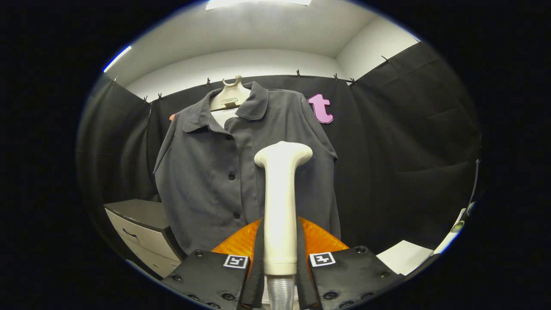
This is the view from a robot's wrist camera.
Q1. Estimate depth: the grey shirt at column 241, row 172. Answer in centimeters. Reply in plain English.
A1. Along the camera's viewing axis, the grey shirt at column 241, row 172 is 27.4 centimeters out.

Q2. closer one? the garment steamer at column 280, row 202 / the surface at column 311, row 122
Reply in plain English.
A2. Of the surface at column 311, row 122 and the garment steamer at column 280, row 202, the one nearer the lens is the garment steamer at column 280, row 202.

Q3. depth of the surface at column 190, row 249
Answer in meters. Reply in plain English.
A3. The surface at column 190, row 249 sits 0.225 meters from the camera.

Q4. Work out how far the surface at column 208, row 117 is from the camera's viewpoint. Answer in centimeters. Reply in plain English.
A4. In this image, the depth of the surface at column 208, row 117 is roughly 28.3 centimeters.

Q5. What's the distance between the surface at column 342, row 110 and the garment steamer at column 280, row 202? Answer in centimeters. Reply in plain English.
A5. The surface at column 342, row 110 and the garment steamer at column 280, row 202 sit about 112.4 centimeters from each other.

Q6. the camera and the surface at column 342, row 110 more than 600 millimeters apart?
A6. Yep.

